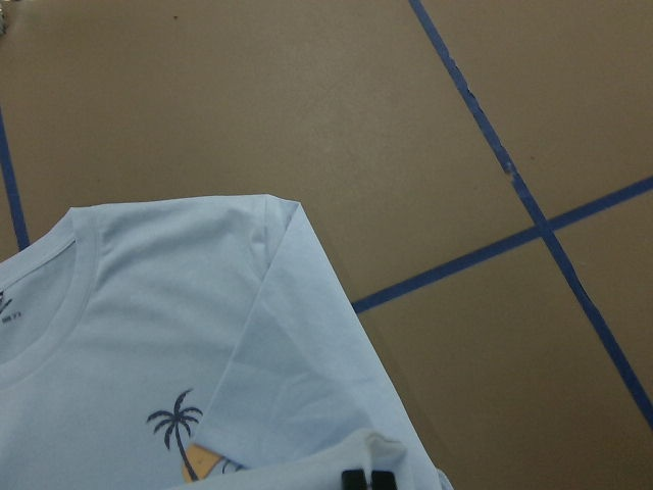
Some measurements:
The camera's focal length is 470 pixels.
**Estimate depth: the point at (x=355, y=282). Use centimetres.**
Roughly 37.0 cm.

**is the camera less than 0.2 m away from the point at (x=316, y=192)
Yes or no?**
no

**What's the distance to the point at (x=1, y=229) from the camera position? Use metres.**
Depth: 0.401 m.

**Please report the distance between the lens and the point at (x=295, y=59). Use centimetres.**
About 43.4 cm from the camera.

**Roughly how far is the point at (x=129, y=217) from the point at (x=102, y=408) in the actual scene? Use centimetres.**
~15.2 cm

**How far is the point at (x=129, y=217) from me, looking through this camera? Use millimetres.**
Depth: 397 mm.

